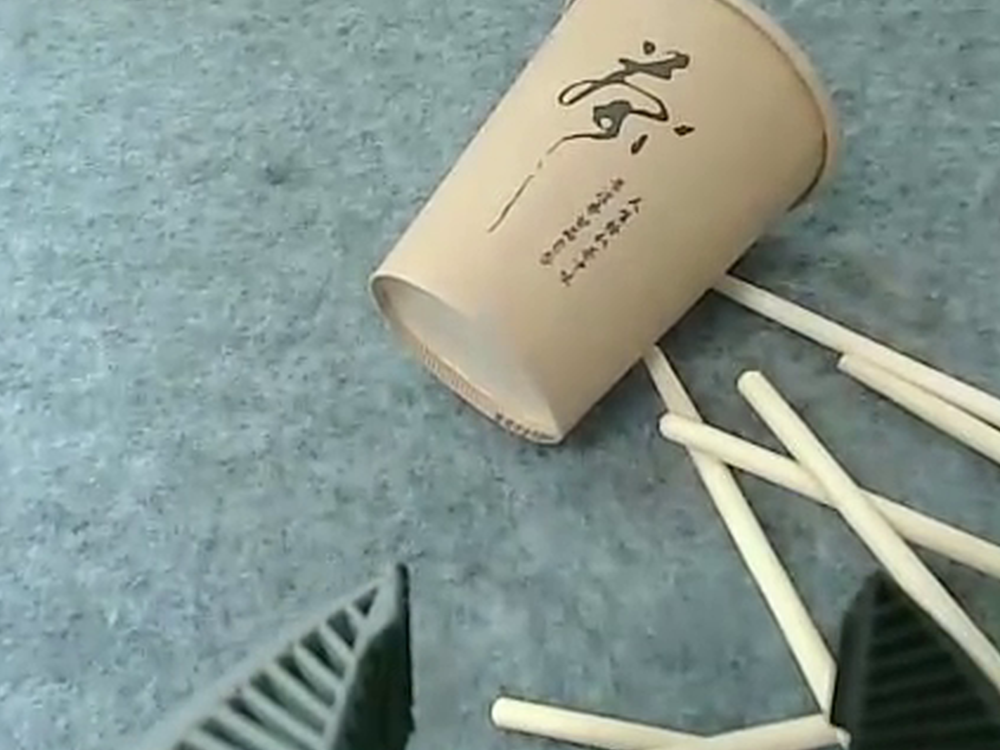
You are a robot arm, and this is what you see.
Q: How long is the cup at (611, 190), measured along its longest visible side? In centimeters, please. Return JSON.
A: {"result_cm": 9.4}
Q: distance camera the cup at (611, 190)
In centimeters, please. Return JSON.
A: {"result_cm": 19.1}
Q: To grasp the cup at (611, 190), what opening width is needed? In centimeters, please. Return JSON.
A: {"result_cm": 5.4}
